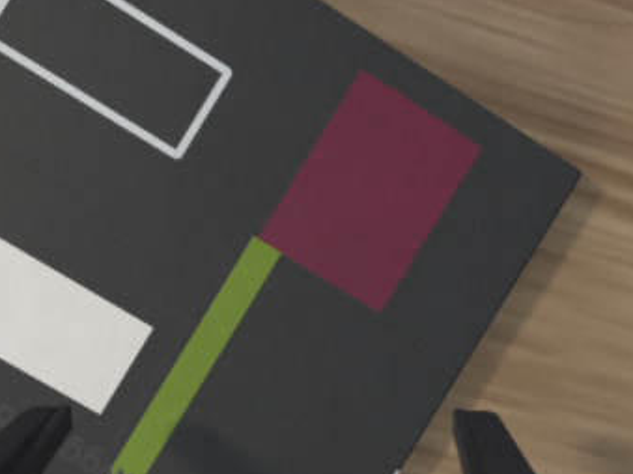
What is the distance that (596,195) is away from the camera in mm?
182

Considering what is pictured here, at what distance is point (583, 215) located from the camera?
181 mm

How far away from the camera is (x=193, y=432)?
6.49 inches

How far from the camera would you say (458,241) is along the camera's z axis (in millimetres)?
168

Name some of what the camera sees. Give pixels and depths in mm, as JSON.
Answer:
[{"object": "book", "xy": [124, 269], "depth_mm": 163}]

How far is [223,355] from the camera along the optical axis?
165mm

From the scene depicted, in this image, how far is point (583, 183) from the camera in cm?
18.1

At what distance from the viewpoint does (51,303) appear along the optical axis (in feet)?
0.53

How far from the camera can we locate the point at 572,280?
0.18 m
